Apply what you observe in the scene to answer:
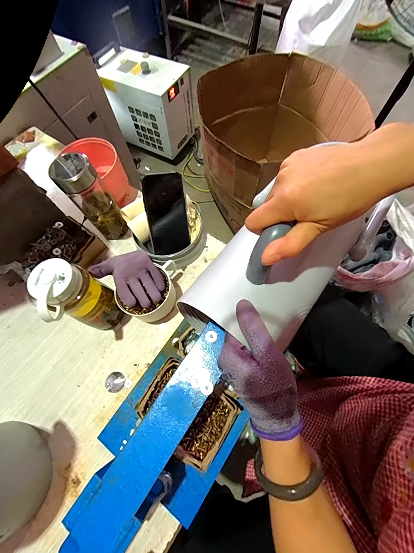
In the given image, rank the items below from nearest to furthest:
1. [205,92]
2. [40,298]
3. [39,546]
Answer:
[40,298] < [39,546] < [205,92]

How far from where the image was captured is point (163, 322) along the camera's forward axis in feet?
1.607

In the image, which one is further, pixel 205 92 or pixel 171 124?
pixel 171 124

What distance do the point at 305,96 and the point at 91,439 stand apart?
1474mm

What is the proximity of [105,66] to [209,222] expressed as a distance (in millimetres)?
1049

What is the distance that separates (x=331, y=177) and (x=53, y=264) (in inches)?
14.71

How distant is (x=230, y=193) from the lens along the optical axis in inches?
39.96

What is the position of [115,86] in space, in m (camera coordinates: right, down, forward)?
(-0.495, -1.019, 1.247)

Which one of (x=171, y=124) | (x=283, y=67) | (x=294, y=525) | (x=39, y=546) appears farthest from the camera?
(x=171, y=124)

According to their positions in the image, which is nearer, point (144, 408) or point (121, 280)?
point (144, 408)

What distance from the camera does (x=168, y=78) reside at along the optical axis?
4.024 feet

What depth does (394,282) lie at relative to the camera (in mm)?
587

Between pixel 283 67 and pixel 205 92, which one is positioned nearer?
pixel 283 67

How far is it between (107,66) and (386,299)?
1.766m

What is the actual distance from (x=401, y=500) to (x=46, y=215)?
72.3 centimetres

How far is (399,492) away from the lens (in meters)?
0.251

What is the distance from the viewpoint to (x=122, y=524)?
0.235 metres

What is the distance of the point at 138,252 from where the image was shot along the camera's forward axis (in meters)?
0.461

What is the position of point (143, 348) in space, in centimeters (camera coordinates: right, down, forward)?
(-12.9, 14.6, 47.3)

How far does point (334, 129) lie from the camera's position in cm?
110.2

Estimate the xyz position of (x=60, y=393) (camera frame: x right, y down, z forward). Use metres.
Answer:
(-0.284, 0.228, 0.450)

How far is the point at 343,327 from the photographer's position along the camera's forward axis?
54.5cm

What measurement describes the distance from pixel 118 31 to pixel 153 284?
7.333ft
